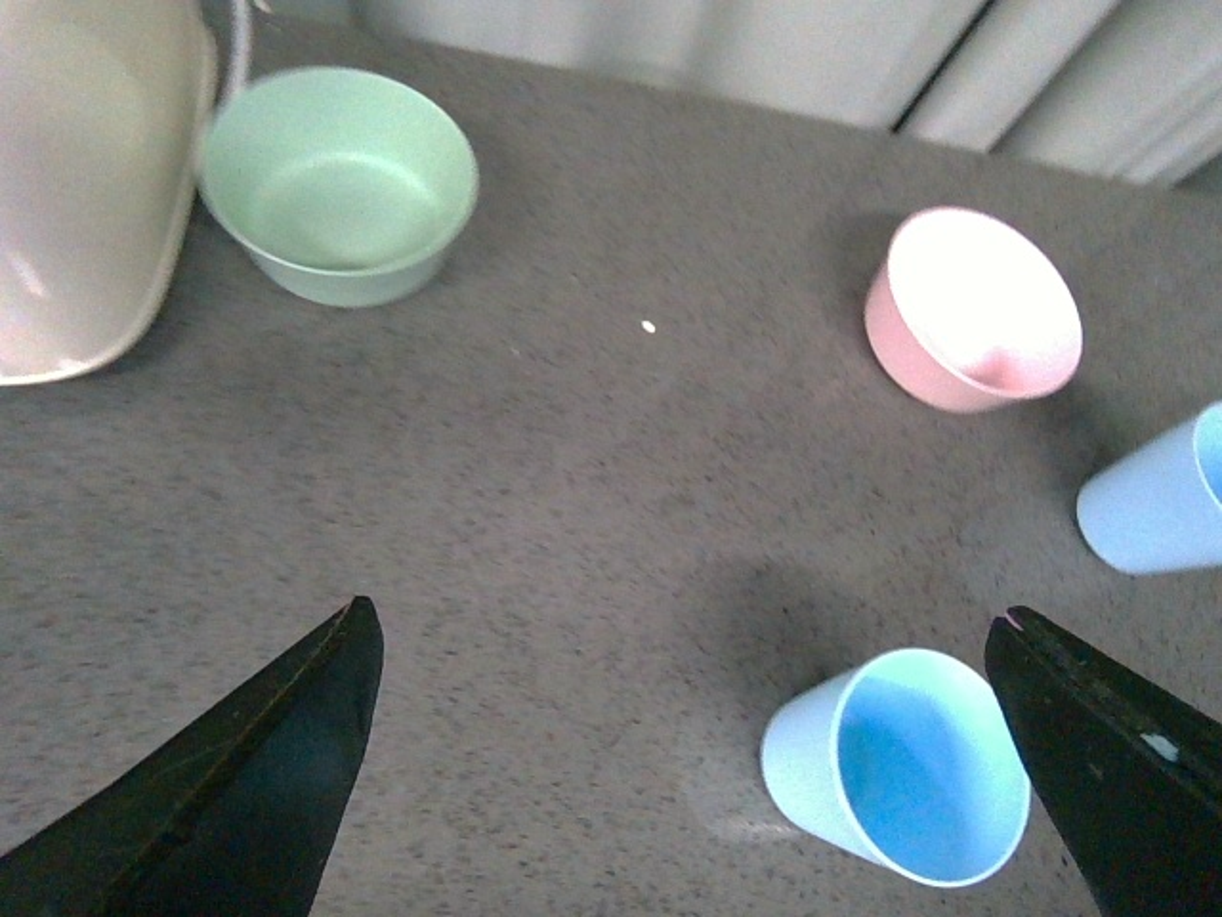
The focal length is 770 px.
Measure the width of the green bowl at (338, 184) from the image. Measure in inches. Answer: 4.7
Quick check: how far is the pink bowl at (972, 310) from the green bowl at (338, 184)? Measure in inches. Answer: 14.1
